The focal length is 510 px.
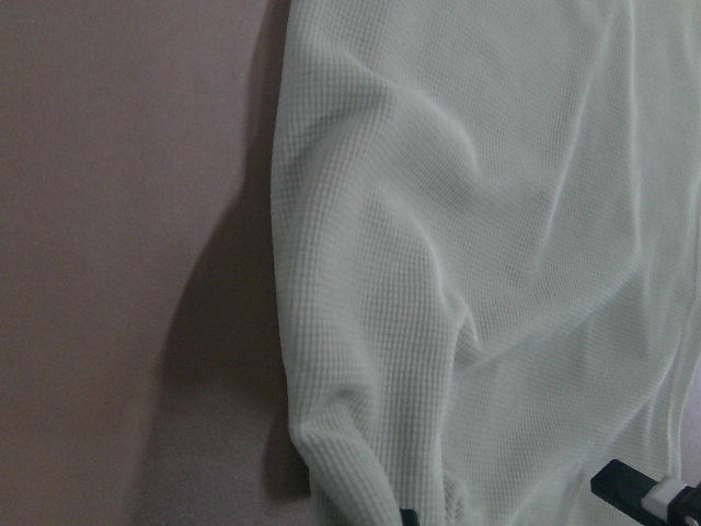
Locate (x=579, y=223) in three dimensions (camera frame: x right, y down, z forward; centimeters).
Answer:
(12.3, -2.3, 27.4)

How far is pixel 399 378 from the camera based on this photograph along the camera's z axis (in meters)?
0.190

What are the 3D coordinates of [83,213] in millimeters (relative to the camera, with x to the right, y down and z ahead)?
(-77, -15, 146)

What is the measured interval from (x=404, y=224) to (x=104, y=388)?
0.377 feet

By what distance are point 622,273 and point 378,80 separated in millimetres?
196

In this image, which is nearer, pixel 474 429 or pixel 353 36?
pixel 353 36

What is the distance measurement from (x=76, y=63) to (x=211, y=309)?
0.270 feet

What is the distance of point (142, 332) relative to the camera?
155mm

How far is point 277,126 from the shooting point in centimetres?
17.4

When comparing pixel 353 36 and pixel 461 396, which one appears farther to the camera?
pixel 461 396

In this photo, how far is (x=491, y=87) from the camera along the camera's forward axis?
0.236 m

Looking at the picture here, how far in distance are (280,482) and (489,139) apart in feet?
0.557

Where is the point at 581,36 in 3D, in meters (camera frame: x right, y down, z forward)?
(0.123, -0.123, 0.272)

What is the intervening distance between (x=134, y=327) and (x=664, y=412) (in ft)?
1.056

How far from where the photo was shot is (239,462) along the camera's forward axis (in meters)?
0.172

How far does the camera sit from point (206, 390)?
166mm

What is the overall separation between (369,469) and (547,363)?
0.135 metres

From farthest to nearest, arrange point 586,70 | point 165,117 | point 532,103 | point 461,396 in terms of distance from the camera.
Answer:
point 586,70 > point 532,103 > point 461,396 > point 165,117

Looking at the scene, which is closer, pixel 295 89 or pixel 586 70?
pixel 295 89

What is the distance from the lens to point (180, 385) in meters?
0.161

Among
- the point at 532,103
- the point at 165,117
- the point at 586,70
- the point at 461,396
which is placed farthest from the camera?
the point at 586,70

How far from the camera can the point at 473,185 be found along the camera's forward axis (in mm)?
220

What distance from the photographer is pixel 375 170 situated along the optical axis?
0.184 meters
